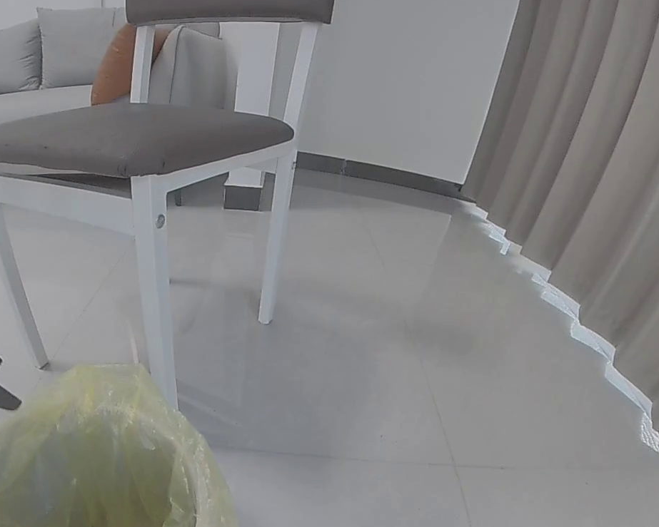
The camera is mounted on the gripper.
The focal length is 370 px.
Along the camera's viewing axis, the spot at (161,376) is 444 millimetres out.
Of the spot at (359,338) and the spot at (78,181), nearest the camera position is the spot at (78,181).
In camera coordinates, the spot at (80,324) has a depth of 700 millimetres.
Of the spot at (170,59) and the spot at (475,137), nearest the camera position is the spot at (170,59).
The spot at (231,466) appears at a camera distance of 495 millimetres.
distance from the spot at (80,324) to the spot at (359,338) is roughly 643 millimetres
